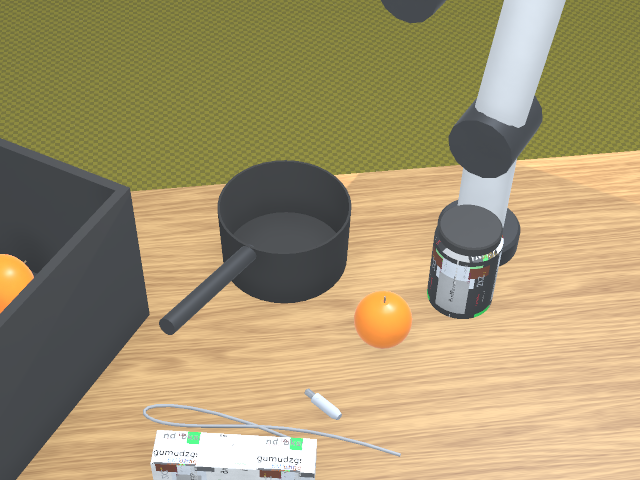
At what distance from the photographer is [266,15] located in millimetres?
3272

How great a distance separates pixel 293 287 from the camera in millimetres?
1342

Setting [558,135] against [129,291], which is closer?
[129,291]

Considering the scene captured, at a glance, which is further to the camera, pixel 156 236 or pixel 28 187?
pixel 156 236

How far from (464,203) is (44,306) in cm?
55.1

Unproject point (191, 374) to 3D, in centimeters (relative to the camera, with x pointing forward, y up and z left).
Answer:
(128.4, -16.2, 15.4)

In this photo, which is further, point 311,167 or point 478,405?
point 311,167

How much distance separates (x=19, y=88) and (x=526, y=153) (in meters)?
1.419

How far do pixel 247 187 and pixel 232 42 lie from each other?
1.837m

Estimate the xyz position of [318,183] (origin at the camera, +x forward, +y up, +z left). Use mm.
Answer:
(1419, 75, 2)

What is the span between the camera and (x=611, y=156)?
61.79 inches

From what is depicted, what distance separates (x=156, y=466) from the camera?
1.159 meters

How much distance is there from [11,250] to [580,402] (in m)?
0.739

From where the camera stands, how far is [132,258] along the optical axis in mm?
1253

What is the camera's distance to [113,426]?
1.231 metres

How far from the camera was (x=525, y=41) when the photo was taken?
1161 millimetres

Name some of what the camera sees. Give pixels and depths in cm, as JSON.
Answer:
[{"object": "pot", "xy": [276, 223], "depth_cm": 145.8}, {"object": "plug", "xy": [323, 404], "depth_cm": 124.2}]

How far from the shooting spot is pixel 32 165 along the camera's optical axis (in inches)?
48.42
